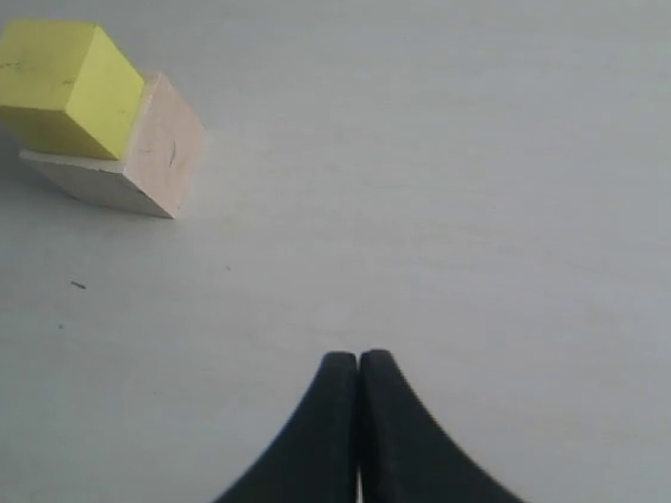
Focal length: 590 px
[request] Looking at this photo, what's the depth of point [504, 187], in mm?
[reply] 417mm
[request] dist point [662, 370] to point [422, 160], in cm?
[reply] 20.9cm
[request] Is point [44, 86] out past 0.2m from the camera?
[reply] yes
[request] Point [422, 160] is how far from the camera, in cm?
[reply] 43.5cm
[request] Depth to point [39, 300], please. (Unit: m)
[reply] 0.451m
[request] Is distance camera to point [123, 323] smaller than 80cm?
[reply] yes
